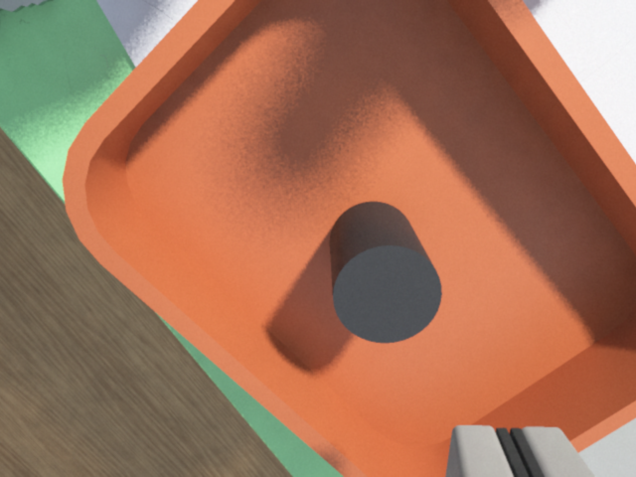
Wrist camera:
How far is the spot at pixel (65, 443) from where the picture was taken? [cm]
136.3cm
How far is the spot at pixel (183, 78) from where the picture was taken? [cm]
16.9cm
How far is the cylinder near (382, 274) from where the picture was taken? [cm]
14.9cm
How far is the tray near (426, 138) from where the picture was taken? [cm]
18.2cm
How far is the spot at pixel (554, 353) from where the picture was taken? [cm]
21.4cm
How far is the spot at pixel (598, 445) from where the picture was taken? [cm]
36.9cm
